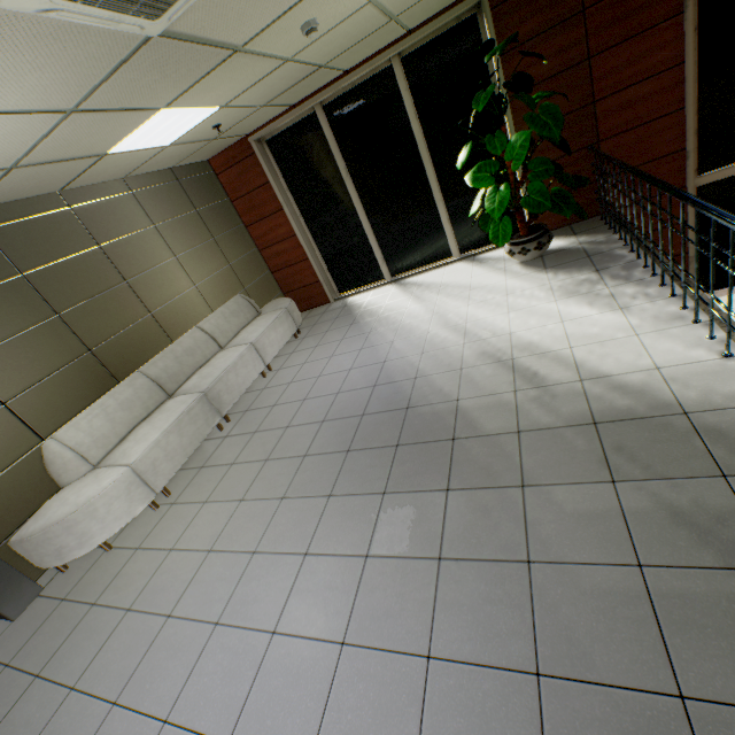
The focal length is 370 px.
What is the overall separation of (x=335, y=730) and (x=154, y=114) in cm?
497

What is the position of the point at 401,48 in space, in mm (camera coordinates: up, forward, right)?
(4475, 5160, 476)

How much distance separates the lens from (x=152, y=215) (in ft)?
18.1

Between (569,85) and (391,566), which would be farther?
(569,85)

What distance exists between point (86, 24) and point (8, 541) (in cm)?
423

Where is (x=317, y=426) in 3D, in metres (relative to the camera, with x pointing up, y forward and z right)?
(-0.64, 4.00, -0.54)

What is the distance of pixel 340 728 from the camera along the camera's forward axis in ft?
5.68

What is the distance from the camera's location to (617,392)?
270 cm

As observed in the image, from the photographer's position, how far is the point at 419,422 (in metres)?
3.35

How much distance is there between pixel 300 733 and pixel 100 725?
4.67ft

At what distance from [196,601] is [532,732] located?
229 cm

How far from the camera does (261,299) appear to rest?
289 inches

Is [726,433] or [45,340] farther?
[45,340]

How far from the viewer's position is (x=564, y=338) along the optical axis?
11.4ft

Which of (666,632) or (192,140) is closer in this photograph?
(666,632)

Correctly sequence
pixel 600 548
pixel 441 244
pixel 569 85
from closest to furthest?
1. pixel 600 548
2. pixel 569 85
3. pixel 441 244

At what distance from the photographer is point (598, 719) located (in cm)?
142

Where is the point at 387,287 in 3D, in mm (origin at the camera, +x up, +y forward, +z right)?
(1534, 7062, 386)

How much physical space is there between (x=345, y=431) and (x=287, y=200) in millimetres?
5117

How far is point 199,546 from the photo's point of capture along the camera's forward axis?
319cm

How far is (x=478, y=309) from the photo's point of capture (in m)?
4.72

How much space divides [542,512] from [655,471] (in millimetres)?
671

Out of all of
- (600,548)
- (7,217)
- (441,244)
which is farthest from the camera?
(441,244)
